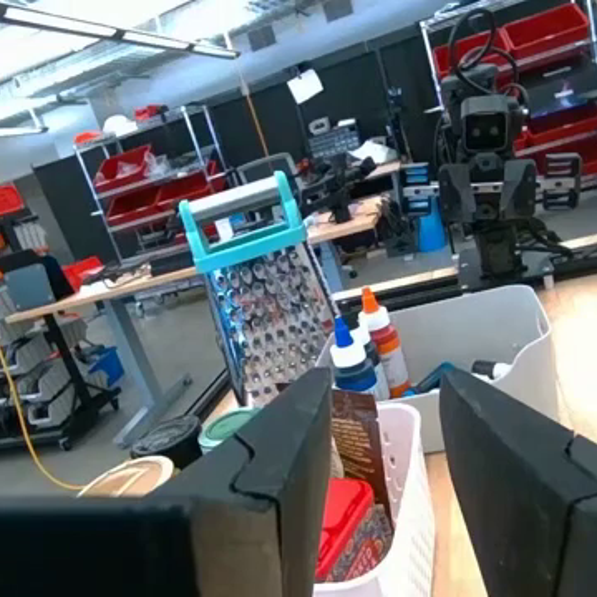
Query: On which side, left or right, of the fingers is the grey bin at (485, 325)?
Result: right
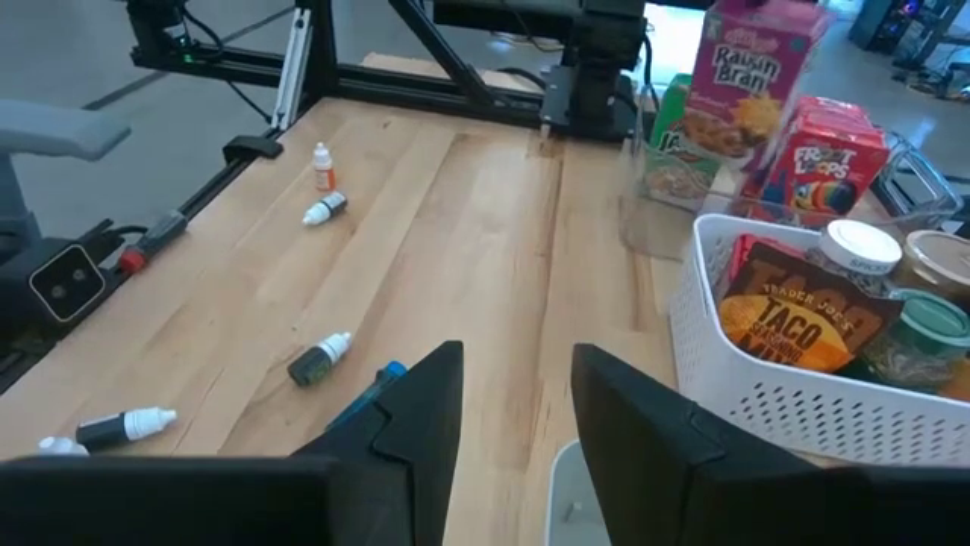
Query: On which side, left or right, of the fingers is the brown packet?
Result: right
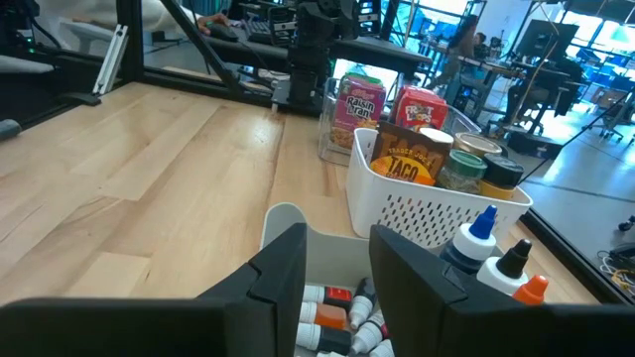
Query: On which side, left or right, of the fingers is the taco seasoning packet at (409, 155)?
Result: right
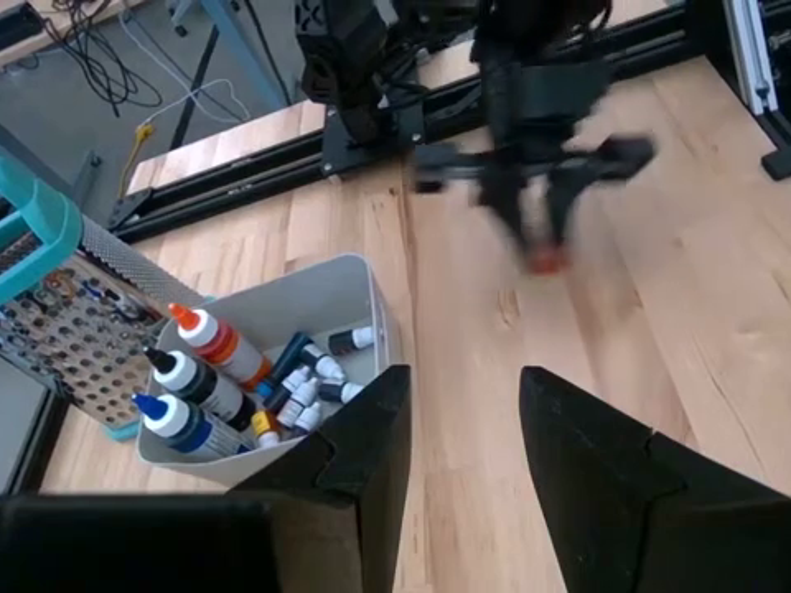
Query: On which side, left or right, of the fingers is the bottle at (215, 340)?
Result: left
